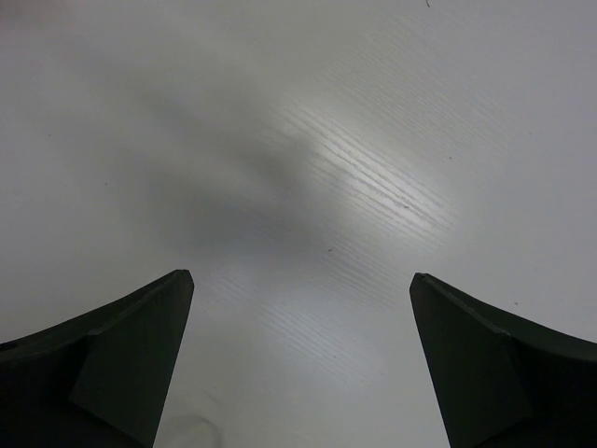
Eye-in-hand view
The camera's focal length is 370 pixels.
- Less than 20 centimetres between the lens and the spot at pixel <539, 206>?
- Nope
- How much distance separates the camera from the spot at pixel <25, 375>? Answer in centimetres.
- 6.1 centimetres
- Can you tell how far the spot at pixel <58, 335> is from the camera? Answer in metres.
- 0.082 metres
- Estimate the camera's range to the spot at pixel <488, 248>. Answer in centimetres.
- 28.9 centimetres
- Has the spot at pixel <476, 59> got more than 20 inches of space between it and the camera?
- Nope
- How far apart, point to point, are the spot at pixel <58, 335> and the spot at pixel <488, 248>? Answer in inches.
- 11.4 inches
